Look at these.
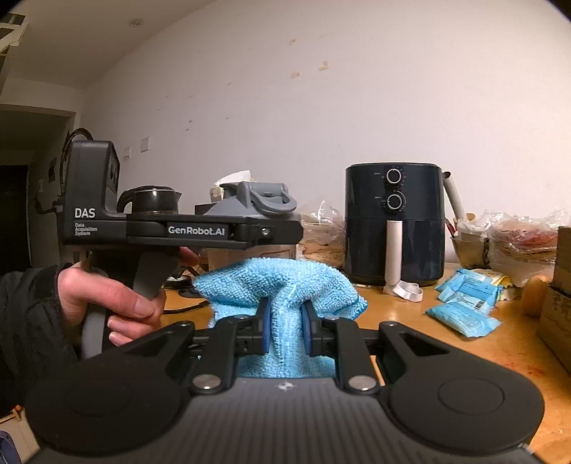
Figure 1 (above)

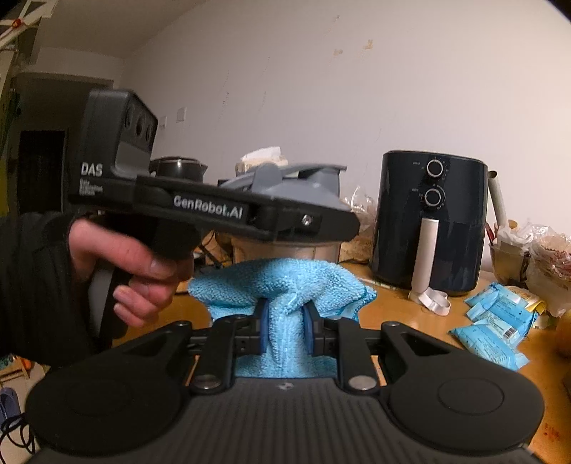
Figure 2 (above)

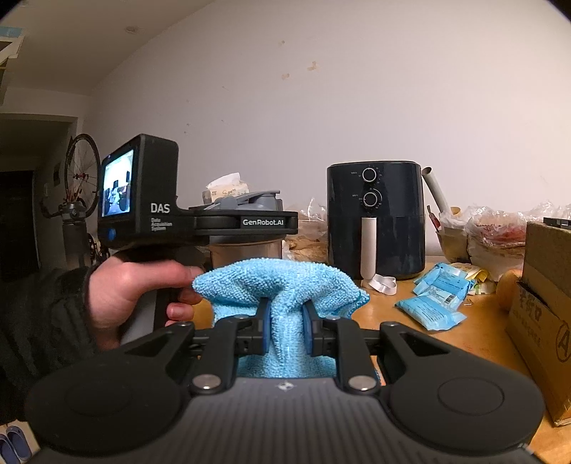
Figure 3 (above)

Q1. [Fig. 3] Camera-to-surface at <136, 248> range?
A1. about 18.6 centimeters

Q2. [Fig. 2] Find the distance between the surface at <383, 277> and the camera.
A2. about 55.5 centimeters

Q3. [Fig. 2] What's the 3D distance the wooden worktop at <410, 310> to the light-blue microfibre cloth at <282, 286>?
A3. about 39.1 centimeters

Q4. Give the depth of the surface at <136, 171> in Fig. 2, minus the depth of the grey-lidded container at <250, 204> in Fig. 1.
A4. -6.3 centimeters

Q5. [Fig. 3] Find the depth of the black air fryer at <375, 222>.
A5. about 55.4 centimeters

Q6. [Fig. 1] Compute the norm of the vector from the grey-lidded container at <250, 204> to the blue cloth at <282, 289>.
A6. about 11.0 centimeters

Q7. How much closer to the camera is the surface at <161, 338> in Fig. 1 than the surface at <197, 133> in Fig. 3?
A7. 129.1 centimeters

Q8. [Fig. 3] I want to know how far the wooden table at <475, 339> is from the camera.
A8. about 29.2 centimeters

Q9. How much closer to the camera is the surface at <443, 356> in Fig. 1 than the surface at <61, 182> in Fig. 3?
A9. 204.3 centimeters

